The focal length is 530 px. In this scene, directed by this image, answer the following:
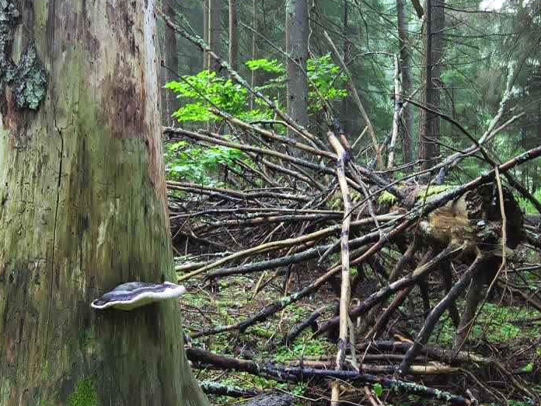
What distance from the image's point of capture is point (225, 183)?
23.9 ft

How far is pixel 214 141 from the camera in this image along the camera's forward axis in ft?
16.7

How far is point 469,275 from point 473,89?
1519 cm

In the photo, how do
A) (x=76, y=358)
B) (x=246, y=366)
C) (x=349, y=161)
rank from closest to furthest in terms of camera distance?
(x=76, y=358)
(x=246, y=366)
(x=349, y=161)

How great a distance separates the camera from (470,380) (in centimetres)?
337

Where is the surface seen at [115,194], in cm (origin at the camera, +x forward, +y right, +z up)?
(158, -46, 3)

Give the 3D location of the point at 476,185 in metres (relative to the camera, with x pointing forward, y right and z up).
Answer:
(3.22, 1.23, 0.10)

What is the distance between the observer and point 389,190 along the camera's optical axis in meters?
4.04

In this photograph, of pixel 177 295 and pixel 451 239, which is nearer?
pixel 177 295

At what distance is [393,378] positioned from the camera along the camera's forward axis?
10.0ft

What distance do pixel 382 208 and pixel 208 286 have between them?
2.18 meters

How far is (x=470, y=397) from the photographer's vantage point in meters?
2.92

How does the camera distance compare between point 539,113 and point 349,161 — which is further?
point 539,113

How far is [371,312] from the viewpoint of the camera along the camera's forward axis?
4010 mm

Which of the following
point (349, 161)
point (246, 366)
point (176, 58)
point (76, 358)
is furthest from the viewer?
point (176, 58)

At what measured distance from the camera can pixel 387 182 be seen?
463 centimetres

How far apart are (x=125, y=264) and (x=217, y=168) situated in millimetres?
6860

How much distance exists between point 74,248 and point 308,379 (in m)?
1.93

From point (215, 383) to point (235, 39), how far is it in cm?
1074

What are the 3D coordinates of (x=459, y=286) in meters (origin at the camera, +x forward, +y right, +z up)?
(3.14, 1.11, -0.49)

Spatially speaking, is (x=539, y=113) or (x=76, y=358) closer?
(x=76, y=358)

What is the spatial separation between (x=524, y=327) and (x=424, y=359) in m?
1.78

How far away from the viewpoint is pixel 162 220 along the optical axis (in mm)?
1721
